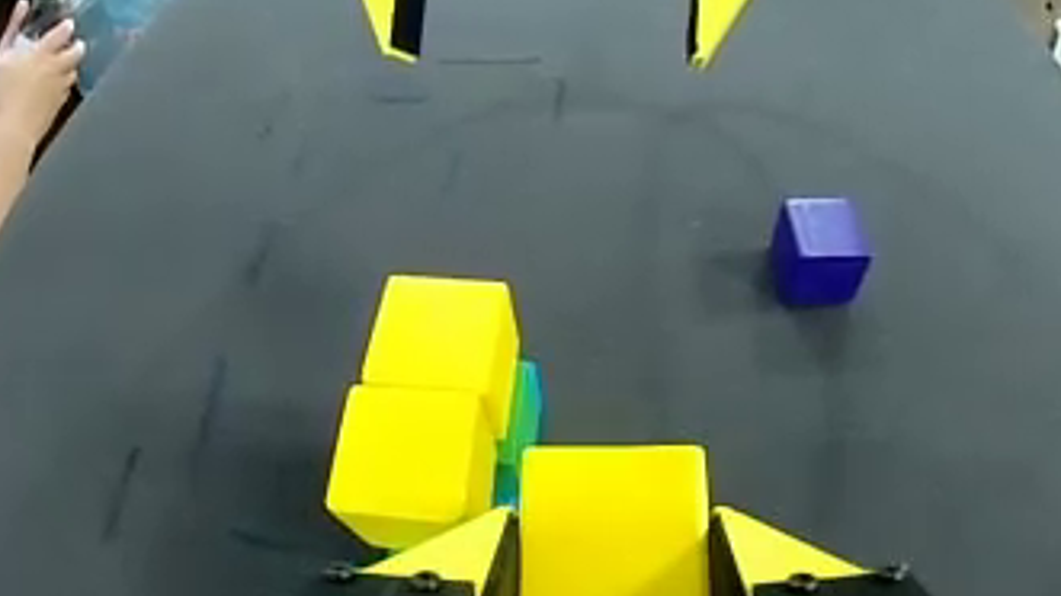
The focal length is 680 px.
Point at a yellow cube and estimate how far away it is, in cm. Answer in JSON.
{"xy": [613, 517], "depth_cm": 10.5}
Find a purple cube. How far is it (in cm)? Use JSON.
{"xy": [818, 232], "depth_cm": 24.9}
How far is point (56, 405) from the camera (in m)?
0.223
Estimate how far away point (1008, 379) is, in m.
0.242
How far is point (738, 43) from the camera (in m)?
0.378
